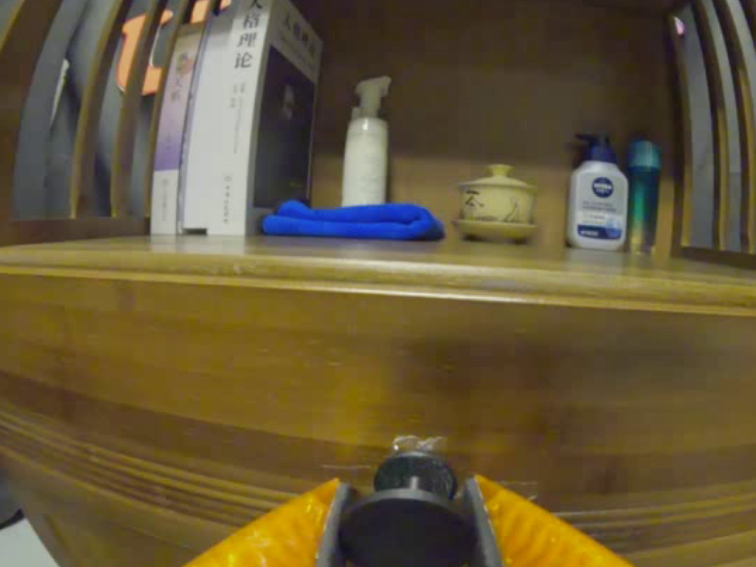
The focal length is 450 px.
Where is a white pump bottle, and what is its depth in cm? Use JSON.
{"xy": [365, 145], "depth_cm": 42.5}
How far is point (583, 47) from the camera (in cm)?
42.3
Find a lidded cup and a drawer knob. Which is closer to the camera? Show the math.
Lidded cup: pixel (497, 201), depth ≈ 39.4 cm
Drawer knob: pixel (407, 525), depth ≈ 10.3 cm
Compare the depths: 10.3 < 39.4
Answer: drawer knob
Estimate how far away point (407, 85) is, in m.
0.454
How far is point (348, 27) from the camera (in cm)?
44.2
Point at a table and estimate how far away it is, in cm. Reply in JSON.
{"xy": [431, 269], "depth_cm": 14.1}
